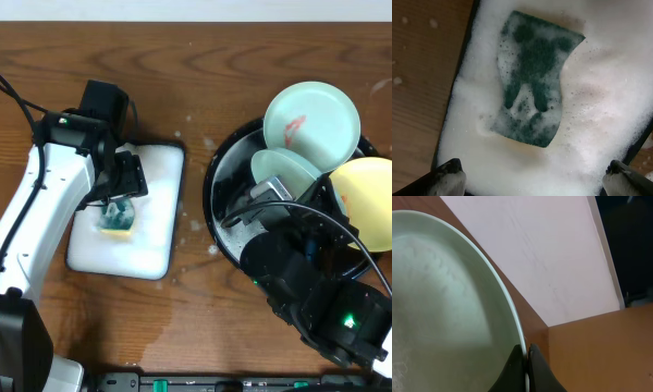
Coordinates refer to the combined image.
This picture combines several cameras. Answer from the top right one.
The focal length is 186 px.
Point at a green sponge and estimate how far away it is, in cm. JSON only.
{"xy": [533, 80], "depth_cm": 18.6}
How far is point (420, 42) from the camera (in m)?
0.20
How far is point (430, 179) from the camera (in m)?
0.07
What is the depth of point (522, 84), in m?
0.19
